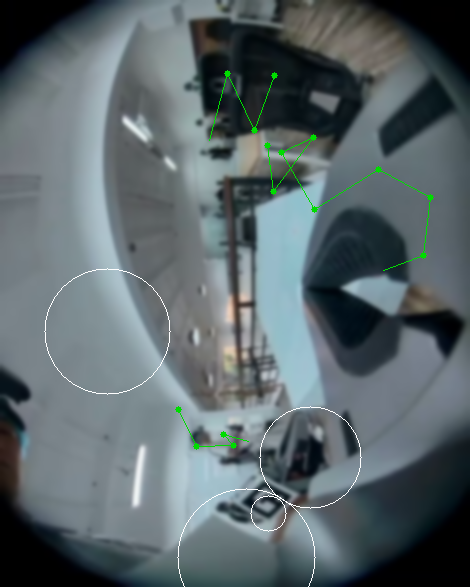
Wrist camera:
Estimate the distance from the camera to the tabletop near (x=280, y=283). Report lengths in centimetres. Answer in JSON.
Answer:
{"value_cm": 73}
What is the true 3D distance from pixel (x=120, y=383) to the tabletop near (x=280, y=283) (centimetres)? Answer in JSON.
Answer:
{"value_cm": 390}
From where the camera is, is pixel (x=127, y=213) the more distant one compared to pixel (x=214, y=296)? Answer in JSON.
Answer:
{"value": false}
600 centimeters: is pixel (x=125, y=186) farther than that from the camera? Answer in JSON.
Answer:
{"value": false}
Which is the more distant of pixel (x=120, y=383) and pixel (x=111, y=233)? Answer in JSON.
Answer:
{"value": "pixel (x=120, y=383)"}
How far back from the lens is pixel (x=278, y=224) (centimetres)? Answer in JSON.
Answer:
{"value_cm": 66}
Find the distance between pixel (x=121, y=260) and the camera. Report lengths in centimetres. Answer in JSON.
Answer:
{"value_cm": 122}
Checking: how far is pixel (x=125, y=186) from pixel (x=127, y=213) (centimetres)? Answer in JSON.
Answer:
{"value_cm": 72}
